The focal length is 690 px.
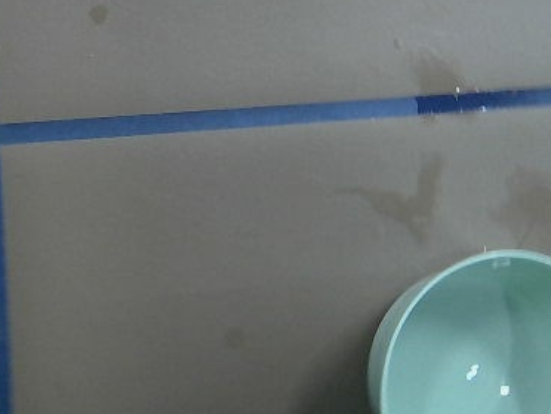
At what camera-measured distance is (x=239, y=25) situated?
33.6cm

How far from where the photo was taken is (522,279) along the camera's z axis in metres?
0.354

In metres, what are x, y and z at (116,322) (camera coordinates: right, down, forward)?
(-0.074, 0.054, 0.318)

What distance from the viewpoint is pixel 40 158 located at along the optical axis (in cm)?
31.2

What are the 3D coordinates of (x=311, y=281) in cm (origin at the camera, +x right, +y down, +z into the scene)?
(1.7, 3.6, 34.1)

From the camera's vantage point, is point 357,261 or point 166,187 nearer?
point 166,187

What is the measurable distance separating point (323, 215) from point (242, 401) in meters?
0.096

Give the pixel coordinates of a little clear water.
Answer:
(483,396)

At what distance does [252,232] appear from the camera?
33.5 cm

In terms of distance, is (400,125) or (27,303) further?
(400,125)

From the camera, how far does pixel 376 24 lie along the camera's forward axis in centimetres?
35.3

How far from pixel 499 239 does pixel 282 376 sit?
0.132m

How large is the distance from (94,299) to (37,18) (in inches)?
5.29

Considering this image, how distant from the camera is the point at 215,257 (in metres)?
0.330

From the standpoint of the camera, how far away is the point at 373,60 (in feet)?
1.156

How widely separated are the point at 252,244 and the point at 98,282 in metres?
0.075

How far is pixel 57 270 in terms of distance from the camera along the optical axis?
0.312m

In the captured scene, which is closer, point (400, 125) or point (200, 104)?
point (200, 104)
